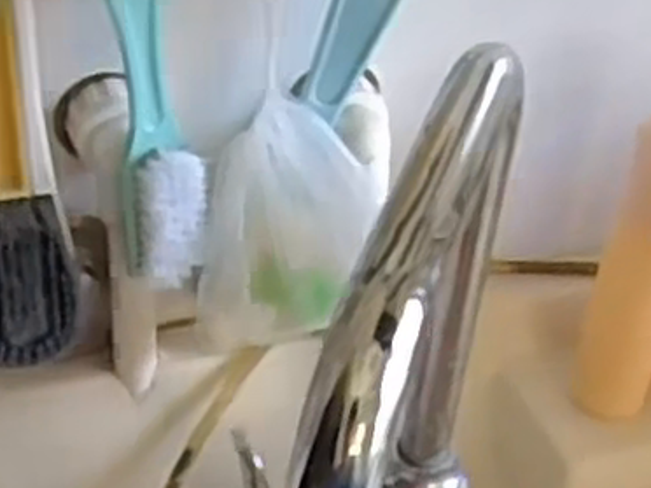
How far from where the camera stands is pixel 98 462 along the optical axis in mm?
600

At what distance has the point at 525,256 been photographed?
2.263 feet

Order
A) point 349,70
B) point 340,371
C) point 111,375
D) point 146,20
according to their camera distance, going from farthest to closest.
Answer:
1. point 111,375
2. point 349,70
3. point 146,20
4. point 340,371

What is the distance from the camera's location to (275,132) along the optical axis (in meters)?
0.512

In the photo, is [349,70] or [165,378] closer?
[349,70]

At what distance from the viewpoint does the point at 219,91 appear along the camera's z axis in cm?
55.2

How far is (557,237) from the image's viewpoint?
681 millimetres

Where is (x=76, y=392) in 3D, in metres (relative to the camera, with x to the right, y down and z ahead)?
(-0.122, 0.073, 0.598)

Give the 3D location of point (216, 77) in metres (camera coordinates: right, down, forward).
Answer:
(-0.048, -0.074, 0.548)

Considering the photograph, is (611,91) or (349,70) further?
(611,91)

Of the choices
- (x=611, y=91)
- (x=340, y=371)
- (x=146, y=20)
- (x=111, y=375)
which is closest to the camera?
(x=340, y=371)

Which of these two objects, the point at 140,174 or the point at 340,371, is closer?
the point at 340,371

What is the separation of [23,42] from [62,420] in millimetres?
212

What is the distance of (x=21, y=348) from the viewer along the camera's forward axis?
526 millimetres

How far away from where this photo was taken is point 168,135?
19.89 inches

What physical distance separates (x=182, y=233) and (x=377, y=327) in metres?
0.235

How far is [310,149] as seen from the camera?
514mm

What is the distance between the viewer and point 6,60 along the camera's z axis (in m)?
0.465

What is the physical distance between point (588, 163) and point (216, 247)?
0.243m

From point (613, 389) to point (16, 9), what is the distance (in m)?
0.350

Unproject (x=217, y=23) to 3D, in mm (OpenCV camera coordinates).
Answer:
(-46, -94, 531)

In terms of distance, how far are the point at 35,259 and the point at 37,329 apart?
0.042 metres

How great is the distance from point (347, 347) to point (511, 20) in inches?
16.50
